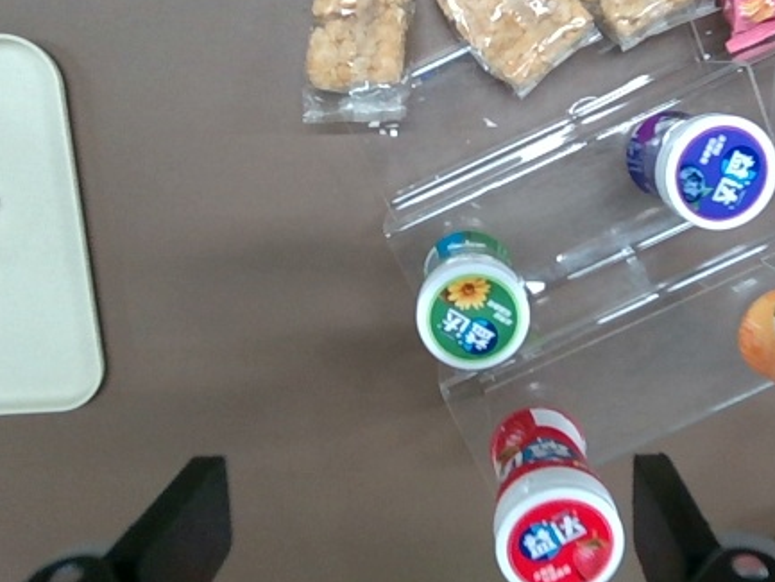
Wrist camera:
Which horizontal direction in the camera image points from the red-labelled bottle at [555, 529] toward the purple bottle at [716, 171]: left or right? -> right
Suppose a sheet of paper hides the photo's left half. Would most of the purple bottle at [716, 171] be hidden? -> no
